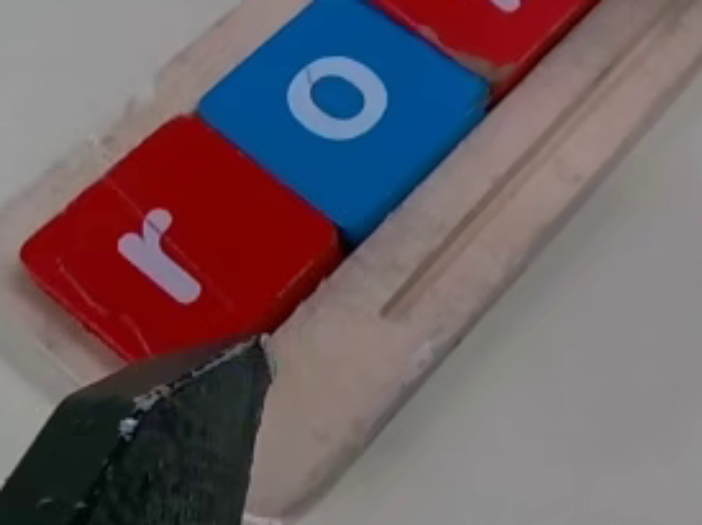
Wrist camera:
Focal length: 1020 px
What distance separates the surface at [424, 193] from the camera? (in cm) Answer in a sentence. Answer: Measured from the camera, the surface at [424, 193] is 14.4 centimetres away.
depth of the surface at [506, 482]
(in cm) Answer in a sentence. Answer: Looking through the camera, the surface at [506, 482] is about 13.0 centimetres away.
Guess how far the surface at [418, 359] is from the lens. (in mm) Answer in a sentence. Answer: The distance from the camera to the surface at [418, 359] is 135 millimetres.
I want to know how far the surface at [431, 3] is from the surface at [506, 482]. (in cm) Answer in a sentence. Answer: Going straight from the surface at [431, 3] to the surface at [506, 482] covers 7.3 centimetres.
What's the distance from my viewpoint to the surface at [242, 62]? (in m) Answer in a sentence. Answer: Seen from the camera, the surface at [242, 62] lies at a depth of 0.155 metres.
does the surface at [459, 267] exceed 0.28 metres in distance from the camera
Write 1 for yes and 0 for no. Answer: 0
